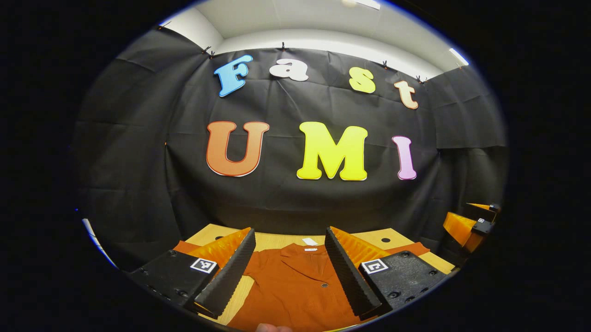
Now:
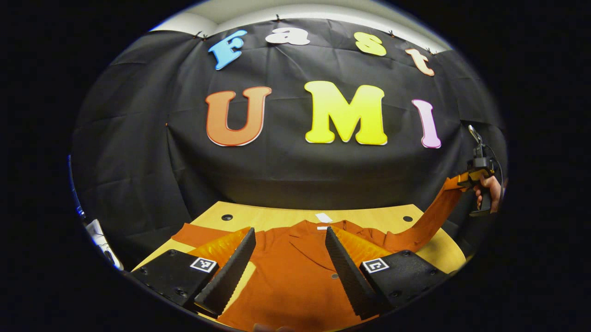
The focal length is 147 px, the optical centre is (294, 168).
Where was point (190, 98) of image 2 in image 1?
[192, 121]
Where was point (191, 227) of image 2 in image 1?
[185, 245]
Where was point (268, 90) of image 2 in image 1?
[267, 127]
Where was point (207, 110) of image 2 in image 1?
[208, 138]
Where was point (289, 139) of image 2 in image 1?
[282, 174]
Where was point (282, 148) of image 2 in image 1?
[275, 181]
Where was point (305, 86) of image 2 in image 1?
[300, 127]
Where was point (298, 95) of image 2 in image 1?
[292, 134]
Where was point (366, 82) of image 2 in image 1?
[353, 123]
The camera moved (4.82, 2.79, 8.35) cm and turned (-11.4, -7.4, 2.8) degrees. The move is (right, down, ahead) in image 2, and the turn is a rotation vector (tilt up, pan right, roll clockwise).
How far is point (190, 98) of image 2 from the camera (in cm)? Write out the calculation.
Same point in image 1: (192, 121)
Lens distortion: too large to triangulate
Depth by eye ≈ 54.3 cm
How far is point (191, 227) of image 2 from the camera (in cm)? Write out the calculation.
Same point in image 1: (185, 245)
Lens distortion: too large to triangulate
Depth by eye ≈ 45.1 cm
